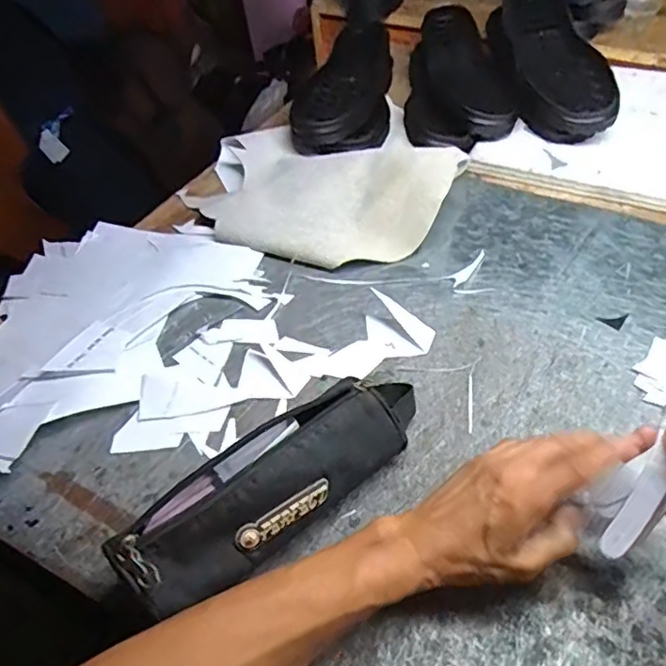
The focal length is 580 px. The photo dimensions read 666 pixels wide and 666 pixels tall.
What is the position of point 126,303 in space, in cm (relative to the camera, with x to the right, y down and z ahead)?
(-21.0, -3.0, 60.6)

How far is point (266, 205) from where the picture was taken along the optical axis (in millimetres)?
717

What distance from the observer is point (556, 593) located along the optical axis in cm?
38.0

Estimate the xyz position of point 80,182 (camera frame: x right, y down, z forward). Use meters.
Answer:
(-0.658, -0.391, 1.574)

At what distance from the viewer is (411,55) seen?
3.127ft

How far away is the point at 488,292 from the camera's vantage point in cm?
59.7

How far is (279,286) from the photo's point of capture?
0.631 metres

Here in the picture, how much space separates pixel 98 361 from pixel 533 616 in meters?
0.427

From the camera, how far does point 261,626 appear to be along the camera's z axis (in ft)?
1.087

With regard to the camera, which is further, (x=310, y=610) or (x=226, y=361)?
(x=226, y=361)

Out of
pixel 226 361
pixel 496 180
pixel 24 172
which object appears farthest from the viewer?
pixel 24 172

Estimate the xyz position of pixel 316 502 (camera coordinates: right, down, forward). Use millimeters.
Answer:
(-11, 120, 402)

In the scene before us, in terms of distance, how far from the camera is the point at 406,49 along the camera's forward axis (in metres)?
0.986

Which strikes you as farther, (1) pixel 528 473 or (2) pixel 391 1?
(2) pixel 391 1

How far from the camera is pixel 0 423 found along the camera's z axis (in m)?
0.507

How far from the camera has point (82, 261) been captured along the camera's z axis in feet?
2.227

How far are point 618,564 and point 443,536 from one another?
141mm

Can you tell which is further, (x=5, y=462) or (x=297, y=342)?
(x=297, y=342)

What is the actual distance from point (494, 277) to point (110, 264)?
420mm

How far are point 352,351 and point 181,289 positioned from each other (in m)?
0.200

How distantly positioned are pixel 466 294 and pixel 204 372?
27.6cm

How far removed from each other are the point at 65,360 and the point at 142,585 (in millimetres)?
267

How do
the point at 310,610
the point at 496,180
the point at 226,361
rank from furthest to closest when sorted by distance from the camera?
the point at 496,180
the point at 226,361
the point at 310,610
